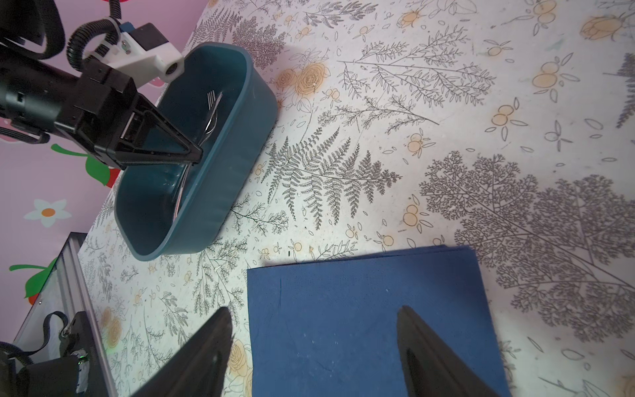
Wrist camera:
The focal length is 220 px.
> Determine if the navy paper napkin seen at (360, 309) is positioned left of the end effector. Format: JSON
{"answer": false}
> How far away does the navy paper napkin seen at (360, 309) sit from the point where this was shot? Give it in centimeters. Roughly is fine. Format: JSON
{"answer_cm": 18}
